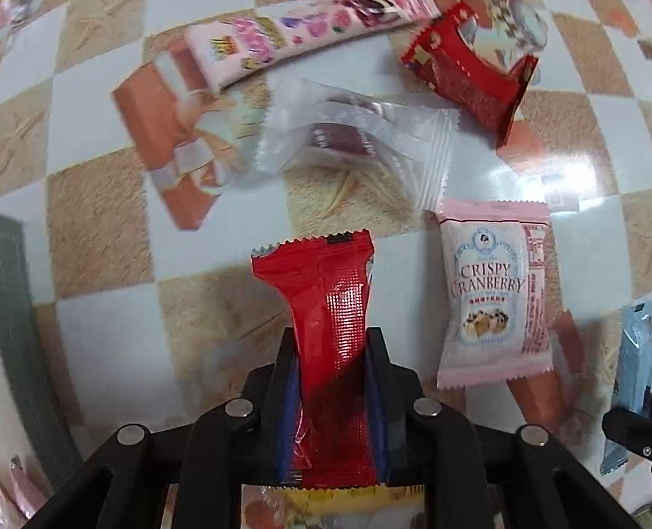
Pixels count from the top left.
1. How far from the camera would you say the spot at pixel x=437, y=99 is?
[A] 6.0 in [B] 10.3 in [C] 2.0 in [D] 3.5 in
A
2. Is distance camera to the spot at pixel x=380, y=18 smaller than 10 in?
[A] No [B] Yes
B
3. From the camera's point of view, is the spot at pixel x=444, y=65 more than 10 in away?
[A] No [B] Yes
A
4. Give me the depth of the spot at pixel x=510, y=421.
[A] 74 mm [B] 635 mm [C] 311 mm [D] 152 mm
D
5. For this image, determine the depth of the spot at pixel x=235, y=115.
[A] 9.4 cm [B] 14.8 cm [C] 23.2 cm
B
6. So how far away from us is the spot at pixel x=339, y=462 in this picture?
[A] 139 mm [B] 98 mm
B
